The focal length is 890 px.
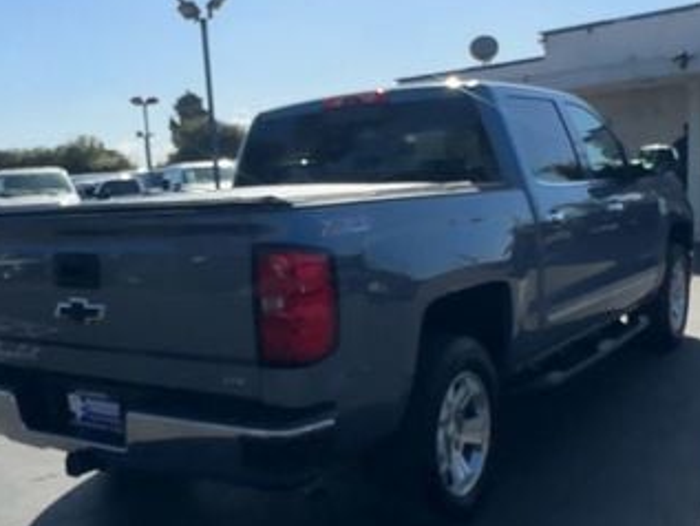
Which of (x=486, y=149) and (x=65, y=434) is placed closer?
(x=65, y=434)

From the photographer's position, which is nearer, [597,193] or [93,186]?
[597,193]

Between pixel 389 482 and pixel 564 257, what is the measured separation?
1828mm

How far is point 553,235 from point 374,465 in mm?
1727

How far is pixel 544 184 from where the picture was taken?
4894mm

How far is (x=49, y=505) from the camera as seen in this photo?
4538mm

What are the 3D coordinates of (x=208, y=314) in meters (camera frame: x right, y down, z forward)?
(-0.52, 0.19, 3.21)

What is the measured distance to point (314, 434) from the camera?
10.1 ft

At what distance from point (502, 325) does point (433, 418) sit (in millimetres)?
842

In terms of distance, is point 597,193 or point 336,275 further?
point 597,193

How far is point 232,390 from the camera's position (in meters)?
3.20

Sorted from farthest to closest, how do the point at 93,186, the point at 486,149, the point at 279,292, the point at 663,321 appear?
the point at 93,186
the point at 663,321
the point at 486,149
the point at 279,292

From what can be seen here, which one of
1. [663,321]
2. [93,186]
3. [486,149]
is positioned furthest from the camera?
[93,186]

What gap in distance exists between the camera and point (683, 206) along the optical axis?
7472 millimetres

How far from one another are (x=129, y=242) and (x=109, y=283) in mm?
196

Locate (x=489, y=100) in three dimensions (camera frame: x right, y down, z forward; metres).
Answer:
(0.74, -0.87, 4.83)

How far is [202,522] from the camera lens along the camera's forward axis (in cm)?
422

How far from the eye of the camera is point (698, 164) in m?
15.4

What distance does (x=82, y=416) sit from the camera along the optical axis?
3.61 m

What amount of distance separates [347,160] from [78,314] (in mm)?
2051

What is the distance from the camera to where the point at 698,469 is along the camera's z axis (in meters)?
4.63

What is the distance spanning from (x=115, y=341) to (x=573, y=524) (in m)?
2.19

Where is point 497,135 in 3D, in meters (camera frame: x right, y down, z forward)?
(0.77, -0.66, 4.72)
